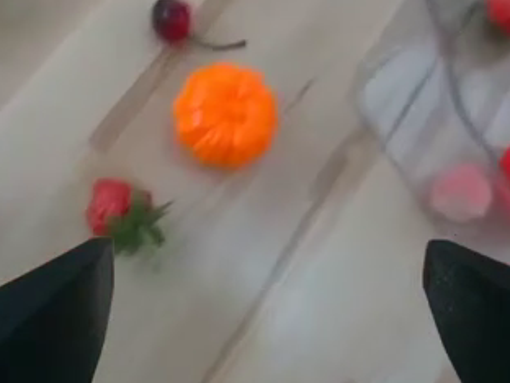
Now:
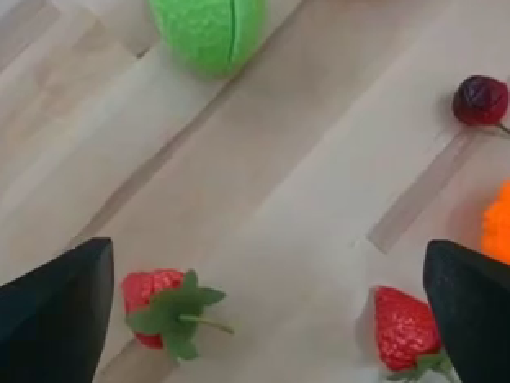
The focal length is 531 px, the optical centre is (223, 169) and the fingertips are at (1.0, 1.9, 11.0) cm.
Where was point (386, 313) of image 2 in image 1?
[96, 194]
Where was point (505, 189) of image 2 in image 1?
[187, 82]
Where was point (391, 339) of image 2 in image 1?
[96, 212]
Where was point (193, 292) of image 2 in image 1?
out of view
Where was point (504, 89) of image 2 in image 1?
[186, 6]
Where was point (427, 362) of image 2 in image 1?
[129, 224]
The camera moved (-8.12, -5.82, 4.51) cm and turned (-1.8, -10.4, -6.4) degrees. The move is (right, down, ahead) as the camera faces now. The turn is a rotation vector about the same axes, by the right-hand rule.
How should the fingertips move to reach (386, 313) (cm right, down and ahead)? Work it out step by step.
Same point in image 1: (96, 194)
Lens distortion: small
Without the rotation = (96, 194) rotated by (1.8, 10.4, 6.4) degrees = (194, 168)
Disparity in x = 194 - 386 = -192 px
Pixels from centre = 194 - 223 = -29 px
Depth = (focal length * move right - pixels from centre * move ahead) / disparity = (531 * (-8.12) - (-29) * 4.51) / (-192) = (-4311.72 - (-130.79)) / (-192) = -4180.93 / (-192) = 21.8 cm
Right of the camera = (x - centre x) * depth / focal length = (386 - 223) * 21.8 / 531 = 6.7 cm
Down from the camera = (y - centre y) * depth / focal length = (313 - 169) * 21.8 / 531 = 5.9 cm
Offset = (right, down, depth) - fingertips = (6.7, 5.9, 21.8) - (1.0, 1.9, 11.0) = (5.7, 4.0, 10.8) cm
Between the fingers? no
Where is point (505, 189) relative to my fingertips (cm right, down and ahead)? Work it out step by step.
Same point in image 1: (187, 82)
Lens distortion: small
Without the rotation = (187, 82) rotated by (1.8, 10.4, 6.4) degrees = (295, 66)
Disparity in x = 295 - 505 = -210 px
Pixels from centre = 295 - 223 = 72 px
Depth = (focal length * move right - pixels from centre * move ahead) / disparity = (531 * (-8.12) - 72 * 4.51) / (-210) = (-4311.72 - 324.72) / (-210) = -4636.44 / (-210) = 22.1 cm
Right of the camera ~ 11.9 cm
Down from the camera ~ 0.8 cm
Offset = (right, down, depth) - fingertips = (11.9, 0.8, 22.1) - (1.0, 1.9, 11.0) = (10.9, -1.1, 11.1) cm
Between the fingers? no
